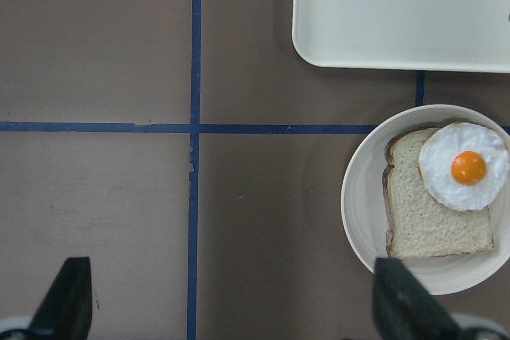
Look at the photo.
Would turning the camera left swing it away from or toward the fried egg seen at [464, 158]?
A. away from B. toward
A
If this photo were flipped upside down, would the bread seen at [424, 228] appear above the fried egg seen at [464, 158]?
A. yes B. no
A
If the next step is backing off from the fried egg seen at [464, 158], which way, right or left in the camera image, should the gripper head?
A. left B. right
A
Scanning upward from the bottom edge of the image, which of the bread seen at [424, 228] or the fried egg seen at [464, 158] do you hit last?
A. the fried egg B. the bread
A
